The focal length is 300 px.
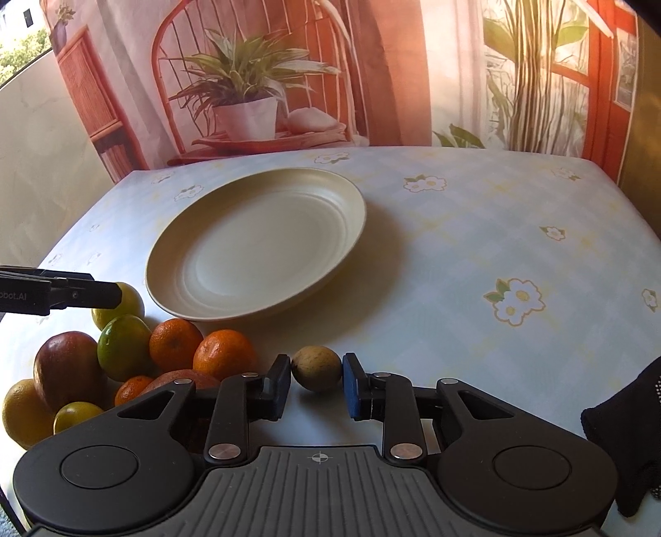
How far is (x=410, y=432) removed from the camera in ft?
0.210

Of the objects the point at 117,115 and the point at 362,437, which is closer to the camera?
the point at 362,437

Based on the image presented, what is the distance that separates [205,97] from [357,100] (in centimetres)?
28.9

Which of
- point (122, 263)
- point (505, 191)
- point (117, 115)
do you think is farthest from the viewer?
point (117, 115)

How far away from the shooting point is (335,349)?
185 millimetres

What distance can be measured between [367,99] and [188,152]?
0.408 meters

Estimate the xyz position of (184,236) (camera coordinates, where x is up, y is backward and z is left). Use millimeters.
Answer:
(52, -284, 131)

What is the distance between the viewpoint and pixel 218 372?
0.157 meters

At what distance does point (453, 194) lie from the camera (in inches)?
10.57

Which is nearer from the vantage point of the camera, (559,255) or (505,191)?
(559,255)

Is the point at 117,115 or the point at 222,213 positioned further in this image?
the point at 117,115

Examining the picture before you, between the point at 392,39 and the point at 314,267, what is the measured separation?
0.387m

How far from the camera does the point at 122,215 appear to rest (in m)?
0.403

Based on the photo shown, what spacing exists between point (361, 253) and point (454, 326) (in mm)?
92

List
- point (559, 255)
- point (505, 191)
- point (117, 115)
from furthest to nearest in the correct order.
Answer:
point (117, 115) > point (505, 191) > point (559, 255)

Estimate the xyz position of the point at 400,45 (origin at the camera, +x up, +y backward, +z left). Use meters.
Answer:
(0.363, -0.342, -0.125)

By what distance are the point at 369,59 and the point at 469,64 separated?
0.509 feet

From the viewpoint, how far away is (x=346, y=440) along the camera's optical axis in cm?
14.6

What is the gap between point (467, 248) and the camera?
218 millimetres

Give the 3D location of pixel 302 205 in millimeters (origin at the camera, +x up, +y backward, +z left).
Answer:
(78, -285, 14)

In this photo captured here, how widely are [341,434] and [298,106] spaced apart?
1.630 feet

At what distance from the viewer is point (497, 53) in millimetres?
297

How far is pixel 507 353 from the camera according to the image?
0.508ft
